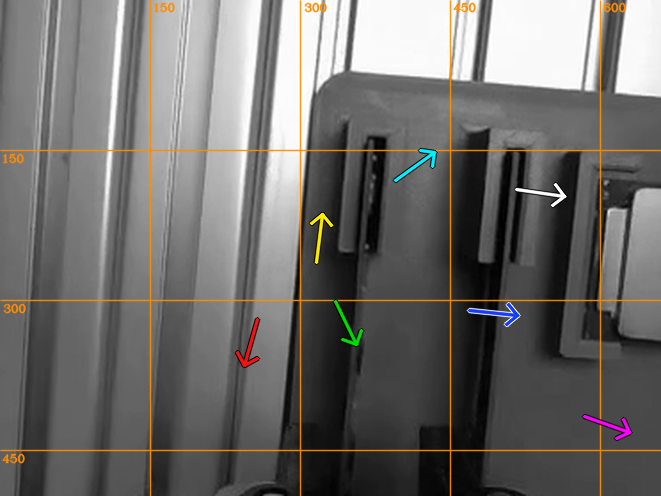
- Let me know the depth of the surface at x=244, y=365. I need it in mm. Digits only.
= 214
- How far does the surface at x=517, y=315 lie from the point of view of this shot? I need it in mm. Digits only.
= 206
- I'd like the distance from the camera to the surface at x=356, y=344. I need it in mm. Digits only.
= 200
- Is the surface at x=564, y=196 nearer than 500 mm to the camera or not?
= yep
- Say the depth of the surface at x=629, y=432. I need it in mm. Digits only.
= 210
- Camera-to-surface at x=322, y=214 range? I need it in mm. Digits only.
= 207
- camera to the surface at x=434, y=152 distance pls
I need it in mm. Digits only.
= 203
